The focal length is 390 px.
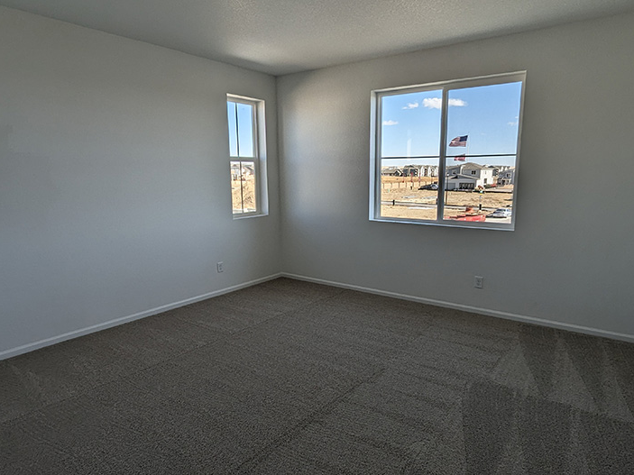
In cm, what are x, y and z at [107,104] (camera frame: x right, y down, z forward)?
(-184, -117, 332)

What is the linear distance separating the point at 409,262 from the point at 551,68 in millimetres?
2134

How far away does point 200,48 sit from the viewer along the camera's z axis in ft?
12.1

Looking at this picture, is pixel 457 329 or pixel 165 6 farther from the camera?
pixel 457 329

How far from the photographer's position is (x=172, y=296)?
402 cm

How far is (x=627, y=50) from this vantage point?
300 cm

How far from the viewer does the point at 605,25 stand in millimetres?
3052

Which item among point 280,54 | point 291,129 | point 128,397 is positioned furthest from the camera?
point 291,129

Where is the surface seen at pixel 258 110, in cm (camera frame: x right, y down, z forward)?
(-74, -159, 482)

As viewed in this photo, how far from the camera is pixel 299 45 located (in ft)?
11.8

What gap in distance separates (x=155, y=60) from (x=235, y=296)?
102 inches

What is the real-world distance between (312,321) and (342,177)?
5.84 feet

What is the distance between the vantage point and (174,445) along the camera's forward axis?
6.52 ft

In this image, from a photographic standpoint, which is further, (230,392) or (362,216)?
(362,216)

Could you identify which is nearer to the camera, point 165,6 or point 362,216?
point 165,6

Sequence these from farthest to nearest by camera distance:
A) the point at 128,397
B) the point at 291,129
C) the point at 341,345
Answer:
1. the point at 291,129
2. the point at 341,345
3. the point at 128,397

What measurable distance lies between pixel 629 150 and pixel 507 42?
4.35 feet

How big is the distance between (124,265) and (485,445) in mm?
3207

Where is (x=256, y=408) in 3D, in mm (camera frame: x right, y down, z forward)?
(-367, 1033, 2316)

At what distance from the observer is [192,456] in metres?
1.91

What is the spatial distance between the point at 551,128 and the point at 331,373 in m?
2.71

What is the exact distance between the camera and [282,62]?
4206mm

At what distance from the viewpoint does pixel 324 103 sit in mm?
4563
